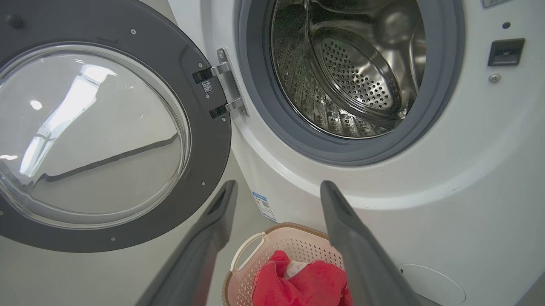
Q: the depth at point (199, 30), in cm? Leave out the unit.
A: 36.8
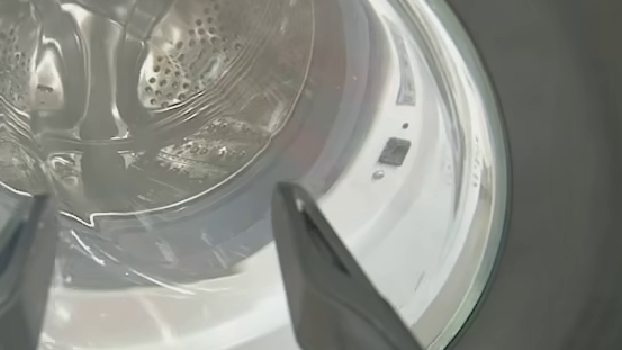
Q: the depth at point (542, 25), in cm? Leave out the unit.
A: 18.5
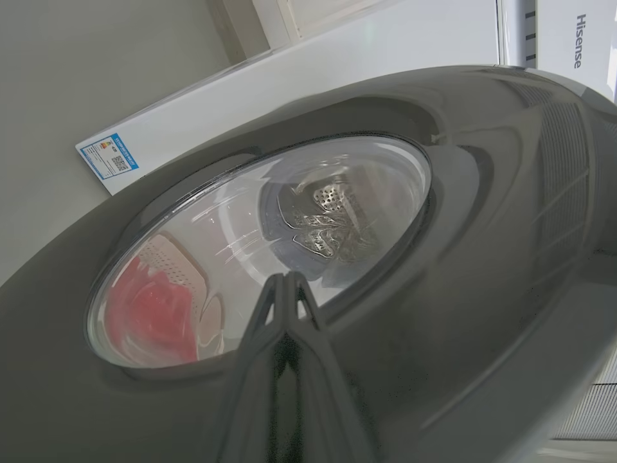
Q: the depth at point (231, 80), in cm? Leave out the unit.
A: 41.4
